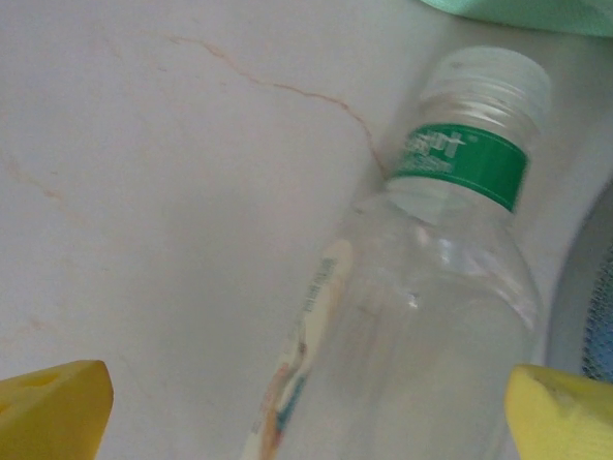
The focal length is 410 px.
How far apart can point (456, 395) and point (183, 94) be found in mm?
126

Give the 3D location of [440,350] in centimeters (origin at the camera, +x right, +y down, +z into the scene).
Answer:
(3.6, 3.2, 10.7)

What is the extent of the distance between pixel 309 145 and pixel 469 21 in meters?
0.08

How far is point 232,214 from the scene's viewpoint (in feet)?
0.47

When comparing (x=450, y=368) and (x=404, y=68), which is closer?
(x=450, y=368)

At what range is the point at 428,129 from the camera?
0.410 feet

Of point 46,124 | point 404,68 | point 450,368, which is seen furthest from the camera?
point 404,68

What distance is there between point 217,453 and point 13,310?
8.4cm

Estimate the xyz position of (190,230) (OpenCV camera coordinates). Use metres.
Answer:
(-0.040, 0.000, 0.139)

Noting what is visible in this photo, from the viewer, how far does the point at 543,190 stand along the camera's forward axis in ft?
0.56

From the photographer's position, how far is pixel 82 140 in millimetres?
131

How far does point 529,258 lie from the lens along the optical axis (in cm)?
16.9

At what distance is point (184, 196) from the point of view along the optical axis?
13.8 cm

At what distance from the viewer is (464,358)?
0.11 metres

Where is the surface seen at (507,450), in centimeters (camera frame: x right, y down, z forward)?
(8.5, 9.3, 16.9)

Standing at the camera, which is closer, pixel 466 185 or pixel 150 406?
pixel 466 185

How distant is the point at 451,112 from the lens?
0.12 meters

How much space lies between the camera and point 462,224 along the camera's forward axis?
0.383 feet

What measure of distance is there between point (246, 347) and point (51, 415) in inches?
3.01

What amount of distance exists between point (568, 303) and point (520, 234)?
3.4 cm

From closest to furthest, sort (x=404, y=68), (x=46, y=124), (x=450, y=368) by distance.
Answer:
(x=450, y=368), (x=46, y=124), (x=404, y=68)

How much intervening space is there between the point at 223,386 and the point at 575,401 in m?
0.11

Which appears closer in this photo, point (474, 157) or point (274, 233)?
point (474, 157)
